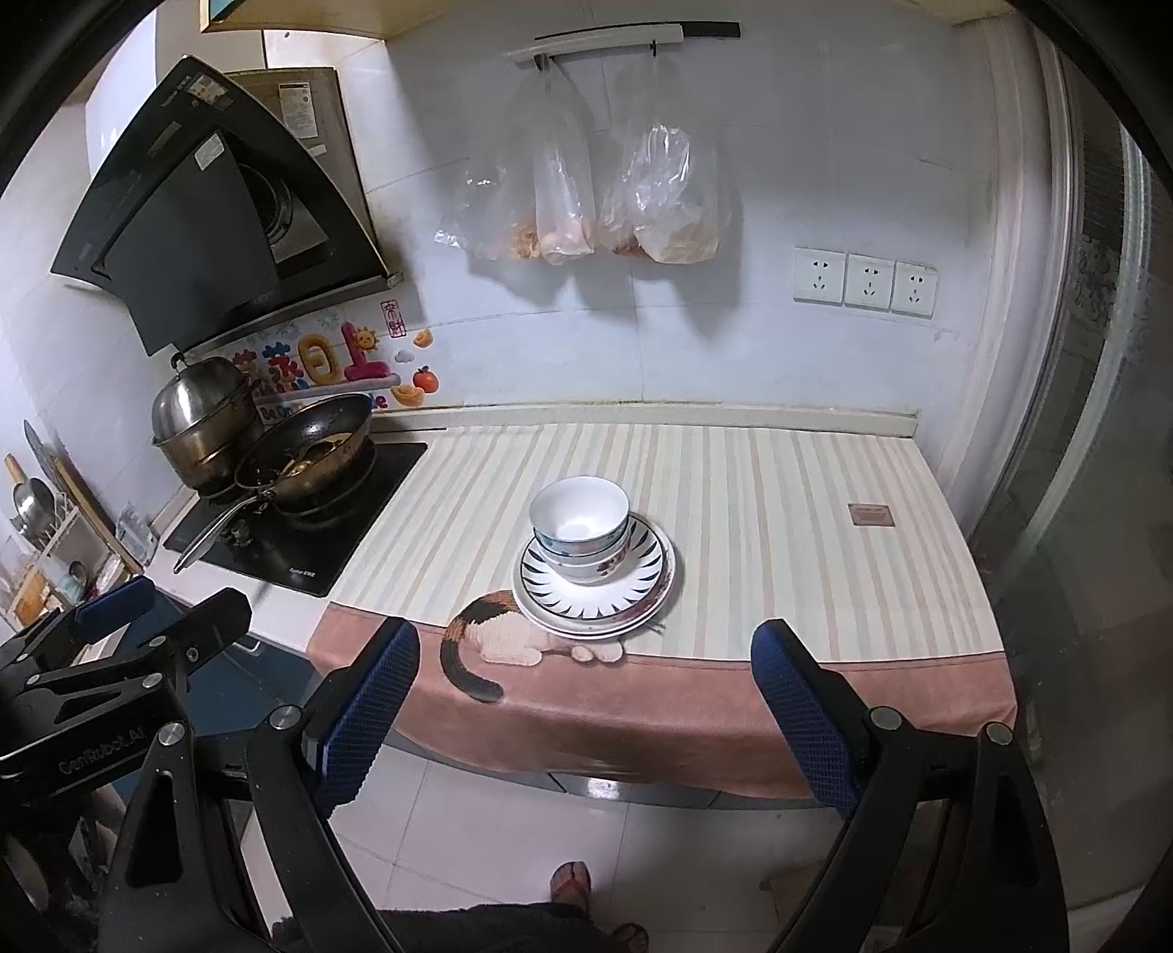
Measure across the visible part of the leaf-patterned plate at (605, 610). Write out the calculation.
Actual span: about 21.7 cm
Opposite edges: (517, 603), (675, 563)
Span in pixels = sqrt((675 - 517)^2 + (603 - 563)^2) = 163 px
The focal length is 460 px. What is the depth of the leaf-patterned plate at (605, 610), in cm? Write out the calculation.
Distance from the camera = focal length * actual span / span in pixels = 460 * 21.7 / 163 = 61.2 cm
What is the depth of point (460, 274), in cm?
75.9
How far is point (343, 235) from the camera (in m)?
0.605
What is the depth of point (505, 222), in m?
0.611
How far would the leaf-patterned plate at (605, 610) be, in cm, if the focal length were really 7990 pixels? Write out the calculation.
Distance from the camera = focal length * actual span / span in pixels = 7990 * 21.7 / 163 = 1063.7 cm
